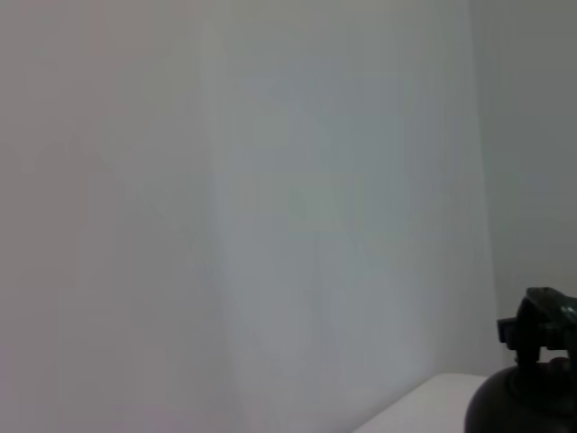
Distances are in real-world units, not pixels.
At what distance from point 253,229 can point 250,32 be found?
21.6 cm

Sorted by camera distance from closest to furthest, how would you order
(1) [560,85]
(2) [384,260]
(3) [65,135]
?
(3) [65,135] < (2) [384,260] < (1) [560,85]

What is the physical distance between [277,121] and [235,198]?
0.112 meters

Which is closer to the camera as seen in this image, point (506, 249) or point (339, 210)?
point (339, 210)

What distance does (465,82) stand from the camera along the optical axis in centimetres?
97.6

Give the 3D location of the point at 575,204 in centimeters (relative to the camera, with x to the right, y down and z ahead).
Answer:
(49.6, -2.5, 93.8)

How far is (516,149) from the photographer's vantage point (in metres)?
0.978

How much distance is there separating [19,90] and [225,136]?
8.14 inches

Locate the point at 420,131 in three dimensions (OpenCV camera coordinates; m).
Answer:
(0.217, -0.138, 0.865)

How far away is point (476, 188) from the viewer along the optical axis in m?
0.997

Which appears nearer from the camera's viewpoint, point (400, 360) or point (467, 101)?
point (400, 360)

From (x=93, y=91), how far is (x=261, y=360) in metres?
0.326

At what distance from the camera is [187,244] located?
536 mm

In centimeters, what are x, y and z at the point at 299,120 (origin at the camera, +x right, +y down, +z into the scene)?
(2.1, -11.8, 66.0)

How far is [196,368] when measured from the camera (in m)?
0.539

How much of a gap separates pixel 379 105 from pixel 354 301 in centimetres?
27.9

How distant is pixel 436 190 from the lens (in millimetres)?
898

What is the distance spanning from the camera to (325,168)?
69.3 centimetres

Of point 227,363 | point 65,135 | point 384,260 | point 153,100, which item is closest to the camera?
point 65,135

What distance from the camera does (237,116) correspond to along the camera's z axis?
587 mm

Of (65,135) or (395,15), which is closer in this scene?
(65,135)

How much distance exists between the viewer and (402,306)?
81.7cm

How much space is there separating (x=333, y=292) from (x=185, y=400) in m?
0.244
